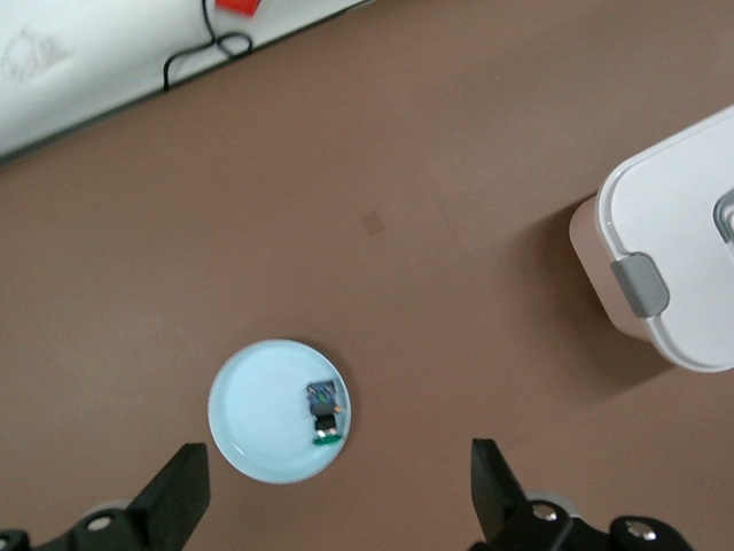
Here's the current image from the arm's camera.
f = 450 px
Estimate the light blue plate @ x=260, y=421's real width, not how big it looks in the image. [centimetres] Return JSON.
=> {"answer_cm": 18.5}
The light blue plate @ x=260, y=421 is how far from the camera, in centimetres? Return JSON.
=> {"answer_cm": 59.2}
